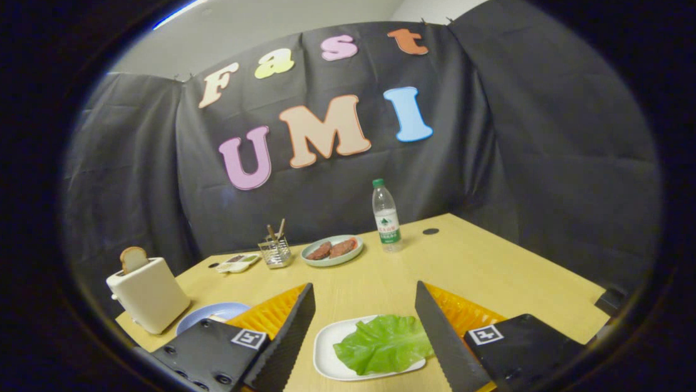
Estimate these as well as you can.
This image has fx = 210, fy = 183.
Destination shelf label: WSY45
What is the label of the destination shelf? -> WSY45
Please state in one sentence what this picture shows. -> The picture shows a wooden table set with food items and a toaster, viewed from between two gripper jaws, with colorful letters on a dark curtain behind it.
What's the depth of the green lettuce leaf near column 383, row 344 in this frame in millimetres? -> I'd estimate 191 mm.
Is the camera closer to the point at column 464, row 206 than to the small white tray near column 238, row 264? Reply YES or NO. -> NO
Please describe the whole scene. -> A light wooden table stands before a black curtain decorated with large colorful letters. On the table are a toaster, a bottle, a wire holder and several dishes, some of which hold food. Two black and orange gripper jaws extend into view from the bottom.
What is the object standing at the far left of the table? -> A white toaster with bread
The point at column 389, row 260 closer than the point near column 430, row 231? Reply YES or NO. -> YES
